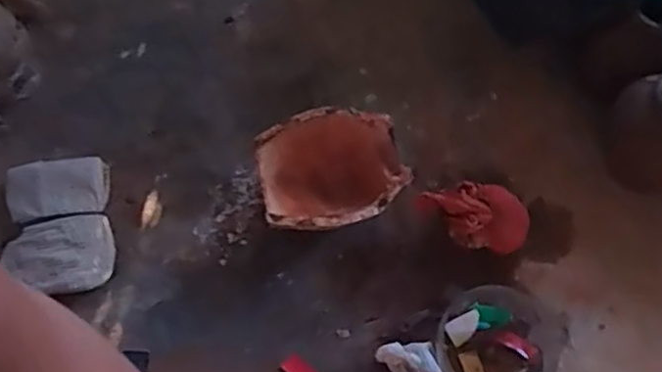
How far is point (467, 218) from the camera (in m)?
1.484
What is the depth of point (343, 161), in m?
1.514
